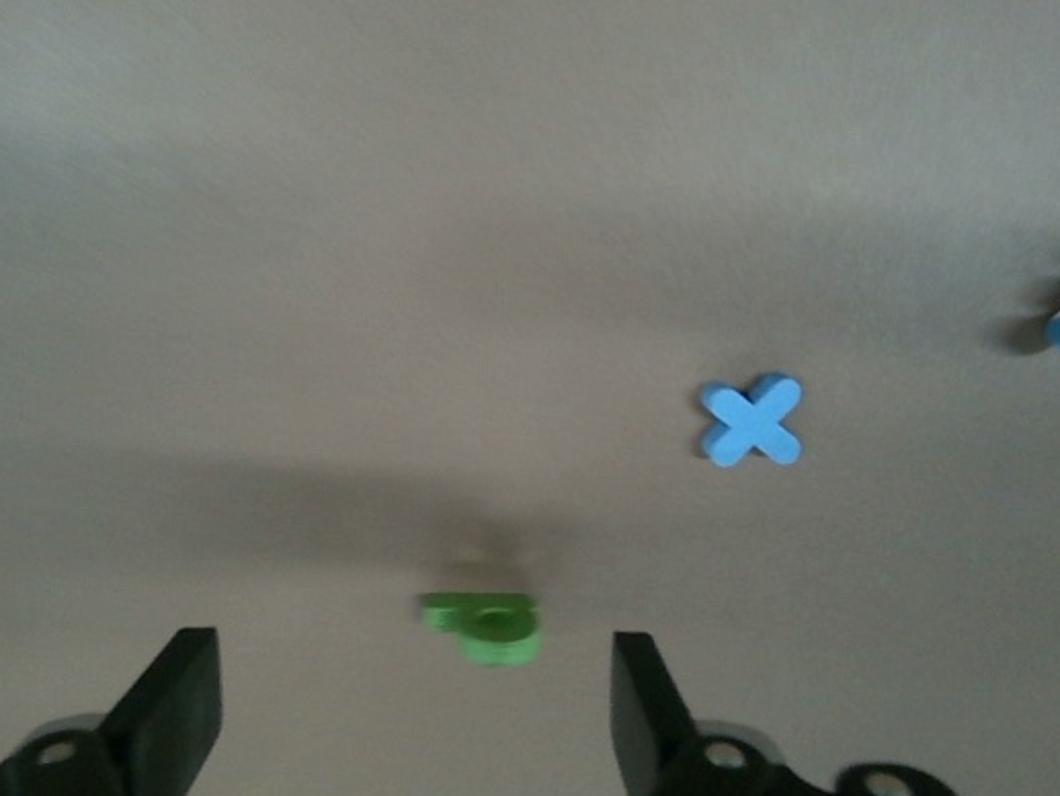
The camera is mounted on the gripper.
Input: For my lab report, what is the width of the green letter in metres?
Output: 0.021
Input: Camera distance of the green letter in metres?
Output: 0.224
